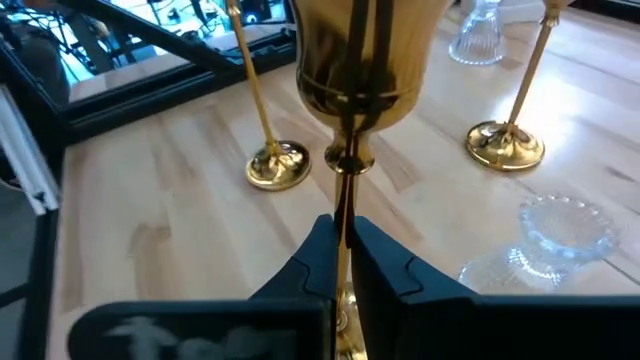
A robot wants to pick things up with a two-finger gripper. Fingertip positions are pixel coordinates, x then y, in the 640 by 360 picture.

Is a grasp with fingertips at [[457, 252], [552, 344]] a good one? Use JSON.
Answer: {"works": false, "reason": "misses"}

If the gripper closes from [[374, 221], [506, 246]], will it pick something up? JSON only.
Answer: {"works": false, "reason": "finger_hits_object"}

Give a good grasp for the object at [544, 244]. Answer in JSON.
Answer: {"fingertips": [[490, 226], [606, 296]]}

